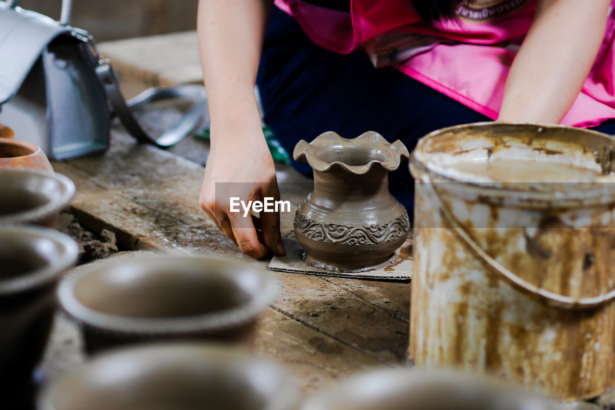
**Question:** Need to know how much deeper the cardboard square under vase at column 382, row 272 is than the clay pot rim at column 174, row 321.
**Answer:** around 13.6 inches

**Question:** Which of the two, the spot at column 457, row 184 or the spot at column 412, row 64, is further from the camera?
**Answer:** the spot at column 412, row 64

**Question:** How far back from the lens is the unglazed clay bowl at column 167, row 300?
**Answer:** around 27.6 inches

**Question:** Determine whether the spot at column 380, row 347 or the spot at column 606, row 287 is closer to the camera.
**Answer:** the spot at column 606, row 287

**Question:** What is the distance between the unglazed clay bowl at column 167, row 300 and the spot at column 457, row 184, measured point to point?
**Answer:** around 9.2 inches

